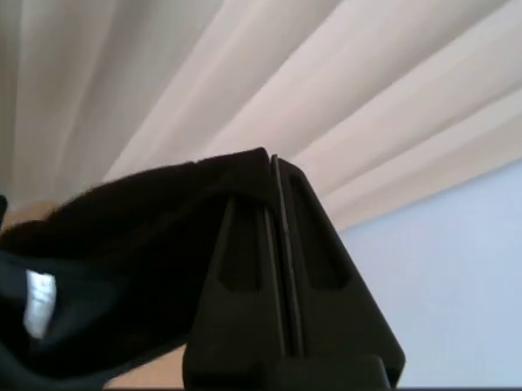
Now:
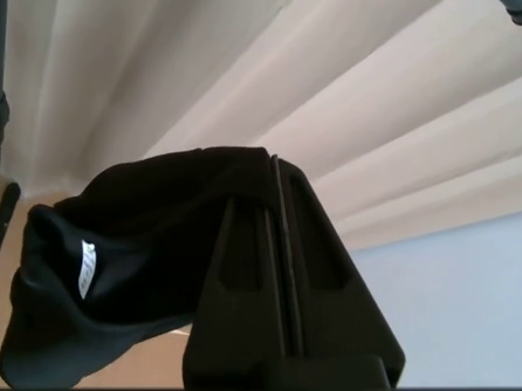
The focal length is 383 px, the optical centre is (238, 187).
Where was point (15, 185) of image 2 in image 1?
[2, 198]
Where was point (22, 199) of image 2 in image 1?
[9, 211]
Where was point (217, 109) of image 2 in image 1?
[185, 99]
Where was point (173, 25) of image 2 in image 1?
[134, 21]
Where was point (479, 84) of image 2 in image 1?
[418, 50]
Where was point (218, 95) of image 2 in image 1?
[183, 84]
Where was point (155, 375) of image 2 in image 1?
[155, 371]
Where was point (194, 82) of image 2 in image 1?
[159, 73]
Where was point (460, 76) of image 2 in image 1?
[400, 44]
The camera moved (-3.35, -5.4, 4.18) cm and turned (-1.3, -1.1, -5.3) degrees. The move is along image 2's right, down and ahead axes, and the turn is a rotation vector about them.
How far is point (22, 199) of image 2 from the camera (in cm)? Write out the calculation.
Match in image 1: (9, 211)
Lens distortion: small
Corrected for the turn = (9, 211) rotated by (1.3, 1.1, 5.3) degrees = (18, 181)
Disparity in y = 181 - 199 = -18 px
Pixels from centre = 181 - 187 = -6 px
Depth = (focal length * move down - pixels from centre * move ahead) / disparity = (383 * (-5.4) - (-6) * 4.18) / (-18) = (-2068.2 - (-25.08)) / (-18) = -2043.12 / (-18) = 113.5 cm
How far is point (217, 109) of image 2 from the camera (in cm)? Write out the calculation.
Match in image 1: (185, 99)
Lens distortion: small
Corrected for the turn = (185, 99) rotated by (1.3, 1.1, 5.3) degrees = (201, 86)
Disparity in y = 86 - 109 = -23 px
Pixels from centre = 86 - 187 = -101 px
Depth = (focal length * move down - pixels from centre * move ahead) / disparity = (383 * (-5.4) - (-101) * 4.18) / (-23) = (-2068.2 - (-422.18)) / (-23) = -1646.02 / (-23) = 71.6 cm
